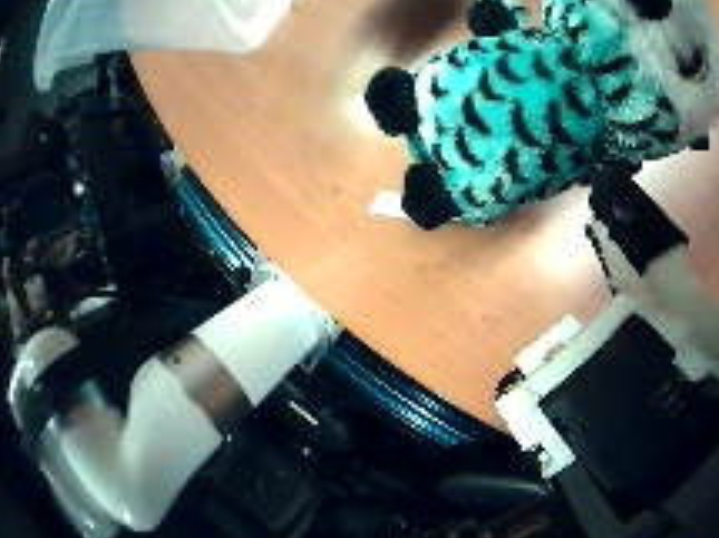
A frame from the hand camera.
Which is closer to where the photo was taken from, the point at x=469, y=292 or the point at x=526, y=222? point at x=526, y=222
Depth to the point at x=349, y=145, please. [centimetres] 15.4
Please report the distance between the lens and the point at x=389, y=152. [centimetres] 14.2
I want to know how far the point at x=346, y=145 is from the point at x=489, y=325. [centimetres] 15.8
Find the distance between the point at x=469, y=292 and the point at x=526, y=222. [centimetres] 6.0
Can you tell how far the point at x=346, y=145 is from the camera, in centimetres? 15.6
